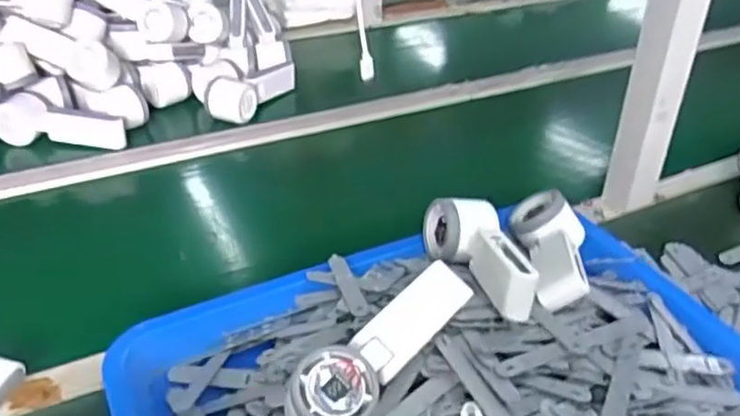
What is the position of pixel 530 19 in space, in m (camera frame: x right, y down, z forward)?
(0.407, -0.477, 1.687)

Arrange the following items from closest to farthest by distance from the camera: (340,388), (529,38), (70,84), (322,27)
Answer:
1. (340,388)
2. (70,84)
3. (322,27)
4. (529,38)

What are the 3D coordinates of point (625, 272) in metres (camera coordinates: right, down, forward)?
(0.243, 0.062, 0.630)

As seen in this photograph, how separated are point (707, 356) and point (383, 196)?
1.480 m

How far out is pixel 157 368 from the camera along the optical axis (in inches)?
21.35

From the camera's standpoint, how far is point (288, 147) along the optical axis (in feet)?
6.468

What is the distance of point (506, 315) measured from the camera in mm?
504

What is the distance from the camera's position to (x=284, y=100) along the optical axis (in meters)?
1.074

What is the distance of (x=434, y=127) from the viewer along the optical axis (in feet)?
6.106

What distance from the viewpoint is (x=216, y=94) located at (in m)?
0.939

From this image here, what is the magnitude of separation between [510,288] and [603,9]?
1386 millimetres

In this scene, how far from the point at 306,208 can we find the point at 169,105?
3.526 ft

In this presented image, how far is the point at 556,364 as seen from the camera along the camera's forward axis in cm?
48.3

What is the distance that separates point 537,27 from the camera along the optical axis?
169.8cm

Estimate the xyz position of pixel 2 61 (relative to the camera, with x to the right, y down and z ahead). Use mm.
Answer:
(-501, -199, 910)

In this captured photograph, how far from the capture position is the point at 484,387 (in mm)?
462

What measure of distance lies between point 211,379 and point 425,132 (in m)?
1.422

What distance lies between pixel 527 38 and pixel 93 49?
1152 mm

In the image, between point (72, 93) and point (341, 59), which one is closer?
point (72, 93)

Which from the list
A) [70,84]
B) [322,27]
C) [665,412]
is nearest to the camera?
[665,412]

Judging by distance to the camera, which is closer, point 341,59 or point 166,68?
point 166,68

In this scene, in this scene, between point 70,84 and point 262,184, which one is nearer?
point 70,84

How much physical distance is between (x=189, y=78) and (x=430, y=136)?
967 mm
